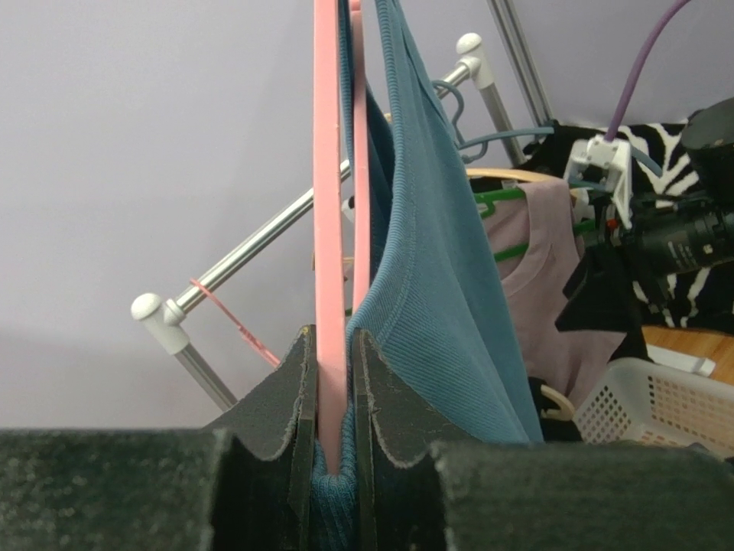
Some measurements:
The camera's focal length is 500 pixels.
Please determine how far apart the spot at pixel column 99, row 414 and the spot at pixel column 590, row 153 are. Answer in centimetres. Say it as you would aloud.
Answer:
seventy-two centimetres
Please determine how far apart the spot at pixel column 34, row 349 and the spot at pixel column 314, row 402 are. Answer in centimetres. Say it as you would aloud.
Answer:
seventy-two centimetres
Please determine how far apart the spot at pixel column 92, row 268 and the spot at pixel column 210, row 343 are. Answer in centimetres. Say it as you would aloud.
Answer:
twenty-one centimetres
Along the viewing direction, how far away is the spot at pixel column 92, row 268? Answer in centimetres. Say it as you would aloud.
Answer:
sixty-eight centimetres
